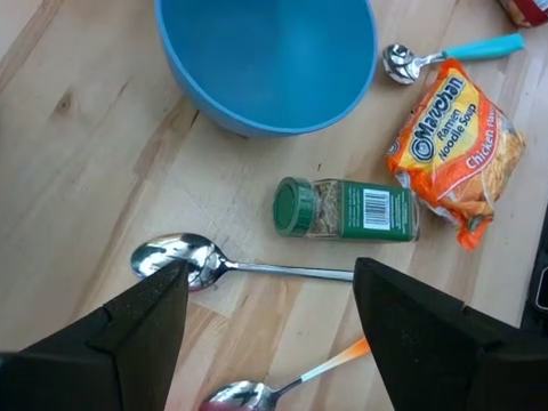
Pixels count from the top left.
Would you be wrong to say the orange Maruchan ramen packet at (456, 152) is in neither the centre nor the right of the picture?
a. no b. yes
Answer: b
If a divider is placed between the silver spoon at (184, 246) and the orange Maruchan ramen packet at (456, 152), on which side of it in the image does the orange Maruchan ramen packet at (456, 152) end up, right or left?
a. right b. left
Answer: a
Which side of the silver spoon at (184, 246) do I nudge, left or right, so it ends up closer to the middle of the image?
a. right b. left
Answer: b
